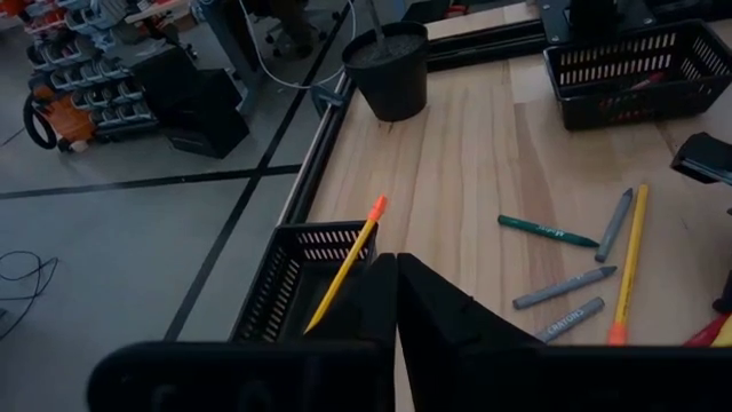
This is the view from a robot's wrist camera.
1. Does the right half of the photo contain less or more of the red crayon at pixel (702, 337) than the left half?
More.
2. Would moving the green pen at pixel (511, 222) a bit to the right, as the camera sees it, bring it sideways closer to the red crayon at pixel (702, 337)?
Yes.
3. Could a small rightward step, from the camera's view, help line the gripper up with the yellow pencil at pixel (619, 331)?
Yes.
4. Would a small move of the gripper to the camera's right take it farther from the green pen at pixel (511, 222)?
No.
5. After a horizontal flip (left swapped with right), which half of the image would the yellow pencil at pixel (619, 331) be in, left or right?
Left.
